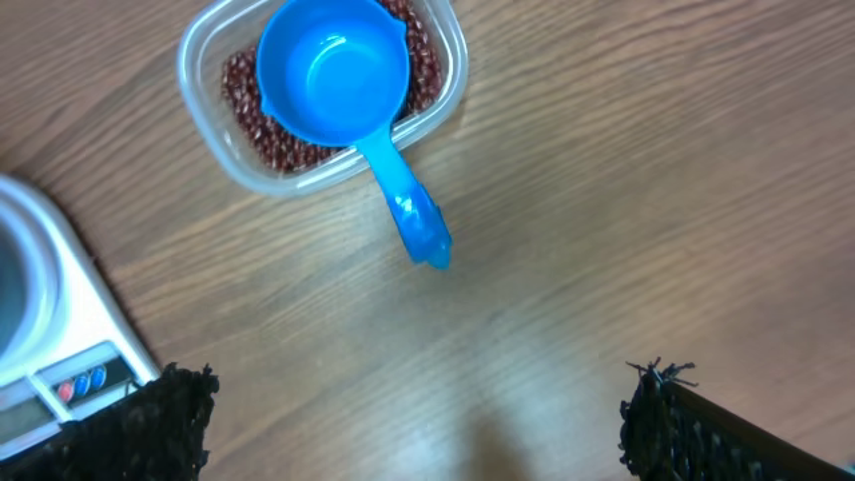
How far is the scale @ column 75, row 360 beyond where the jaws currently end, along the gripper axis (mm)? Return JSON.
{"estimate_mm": 184}

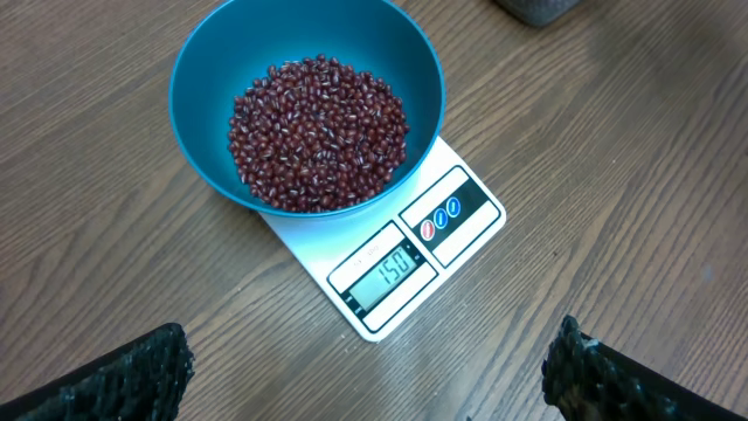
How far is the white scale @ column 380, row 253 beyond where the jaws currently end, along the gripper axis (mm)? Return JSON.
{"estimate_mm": 175}

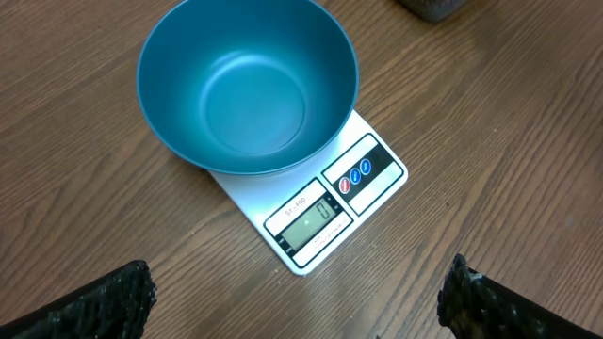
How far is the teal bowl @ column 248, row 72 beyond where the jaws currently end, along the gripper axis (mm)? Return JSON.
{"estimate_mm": 243}

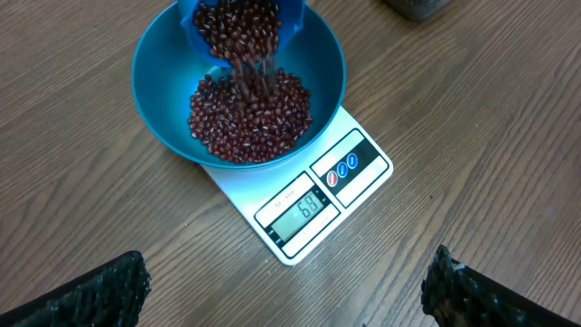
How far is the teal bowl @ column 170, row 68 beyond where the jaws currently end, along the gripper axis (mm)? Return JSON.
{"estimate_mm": 210}

